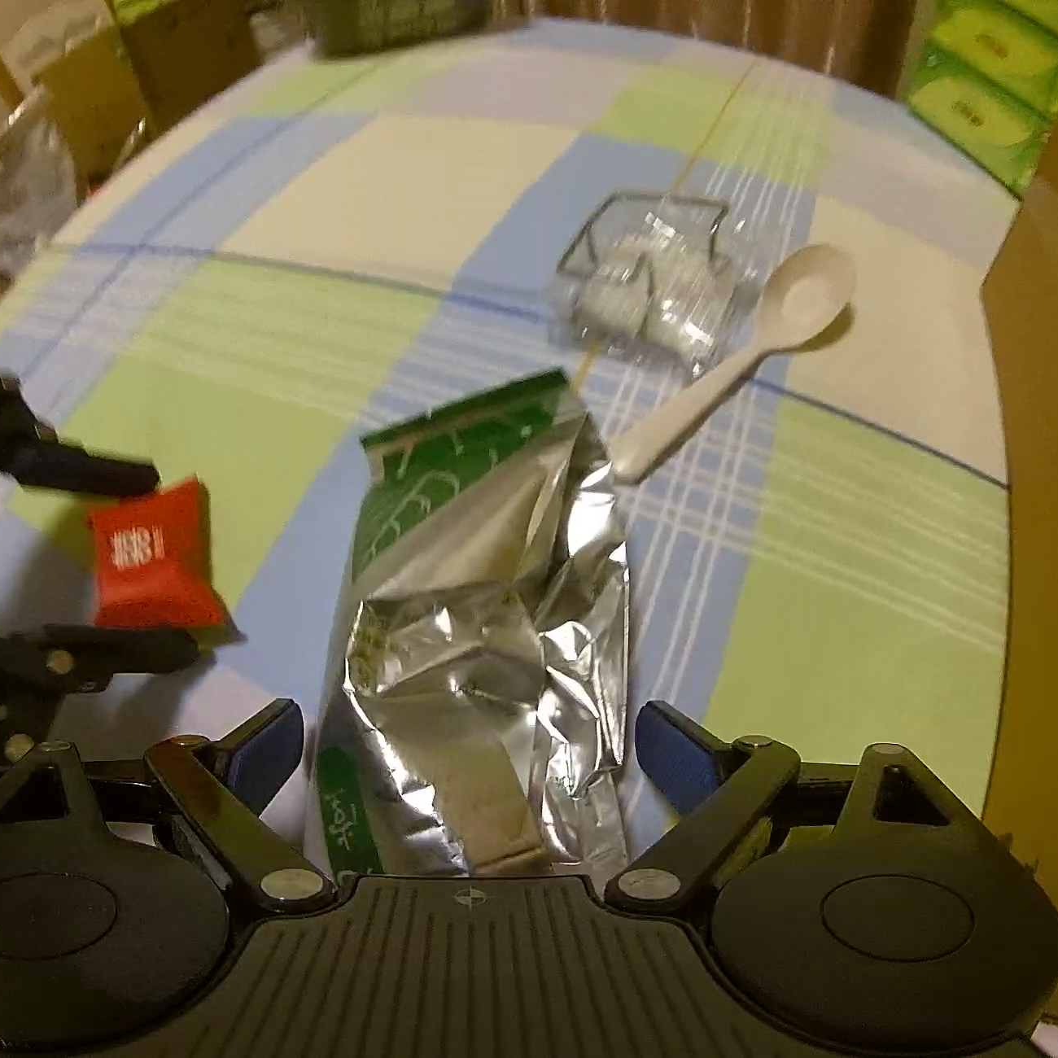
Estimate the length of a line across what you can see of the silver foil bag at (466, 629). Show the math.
Physical size ~ 6.2 cm
Endpoints: (338, 629), (628, 631)
Apparent size = sqrt((628 - 338)**2 + (631 - 629)**2) = 290 px
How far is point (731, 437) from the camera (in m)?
0.190
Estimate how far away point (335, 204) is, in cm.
27.4
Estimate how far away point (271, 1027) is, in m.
0.037
